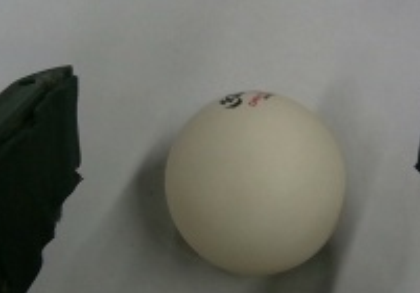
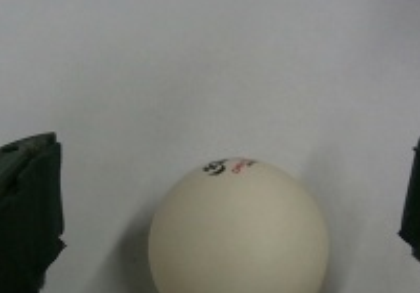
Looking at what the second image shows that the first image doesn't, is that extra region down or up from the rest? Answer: Up.
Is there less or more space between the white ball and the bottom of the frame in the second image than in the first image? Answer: Less.
